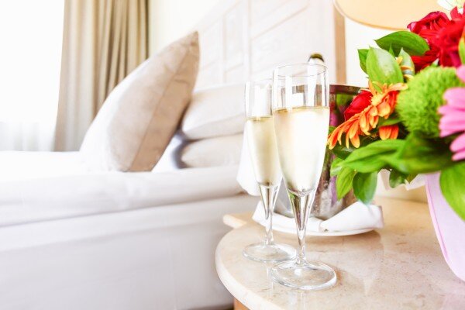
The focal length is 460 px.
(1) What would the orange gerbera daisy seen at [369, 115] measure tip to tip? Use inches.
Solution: Roughly 3.5 in at its longest.
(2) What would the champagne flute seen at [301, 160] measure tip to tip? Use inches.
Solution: Roughly 9.2 in at its longest.
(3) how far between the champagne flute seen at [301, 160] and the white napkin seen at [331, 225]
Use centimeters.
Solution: It comes to 17.0 cm.
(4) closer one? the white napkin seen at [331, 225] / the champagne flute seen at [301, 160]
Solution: The champagne flute is nearer the lens.
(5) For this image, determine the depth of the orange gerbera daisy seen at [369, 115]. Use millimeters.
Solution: About 419 mm.
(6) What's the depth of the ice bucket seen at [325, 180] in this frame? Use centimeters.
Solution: 65.5 cm.
